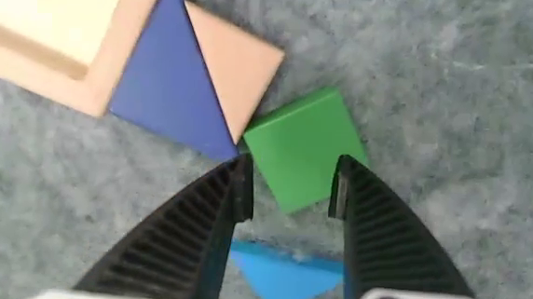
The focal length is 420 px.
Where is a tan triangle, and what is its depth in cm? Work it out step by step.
Position in the image: (235, 69)
Edge pixels: (209, 72), (277, 48)
Size in the image = √((277 − 209)² + (72 − 48)²) = 72 px
Actual size ≈ 2.3 cm
Distance = focal length × actual size / size in the image = 420 × 2.3 / 72 = 13.4 cm
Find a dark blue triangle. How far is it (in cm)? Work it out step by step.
Position in the image: (171, 78)
Edge pixels: (111, 99), (205, 66)
Size in the image = √((205 − 111)² + (99 − 66)²) = 100 px
Actual size ≈ 3.2 cm
Distance = focal length × actual size / size in the image = 420 × 3.2 / 100 = 13.4 cm
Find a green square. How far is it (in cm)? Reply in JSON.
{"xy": [305, 145], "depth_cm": 14.5}
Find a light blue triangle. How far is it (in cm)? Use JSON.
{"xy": [282, 275], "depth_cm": 15.7}
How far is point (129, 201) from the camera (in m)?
0.154
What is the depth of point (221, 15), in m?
0.138
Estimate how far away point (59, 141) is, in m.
0.147
